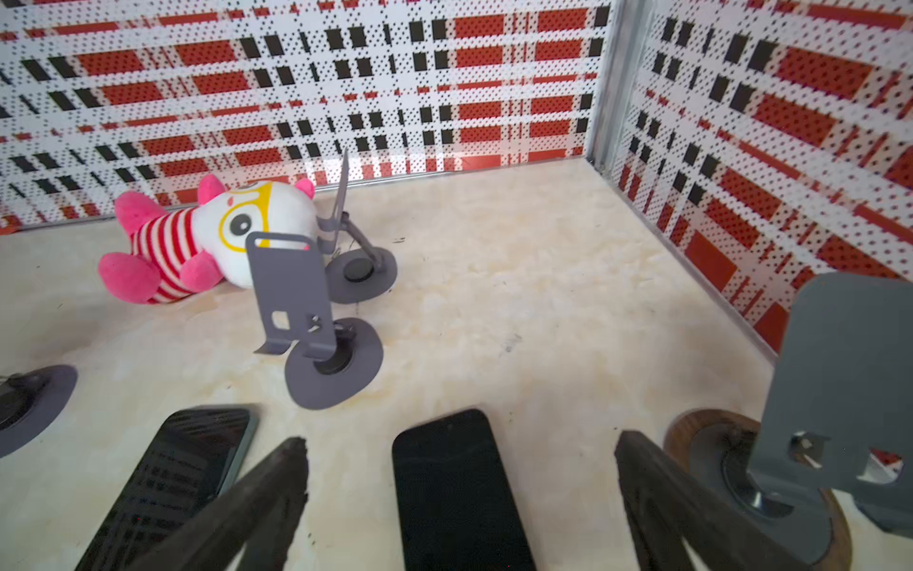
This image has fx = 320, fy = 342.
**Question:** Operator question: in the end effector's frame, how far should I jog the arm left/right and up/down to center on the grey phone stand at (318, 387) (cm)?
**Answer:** Move 11.7cm to the left and 10.8cm down.

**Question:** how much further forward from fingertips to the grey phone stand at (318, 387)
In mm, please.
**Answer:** 139mm in the pointing direction.

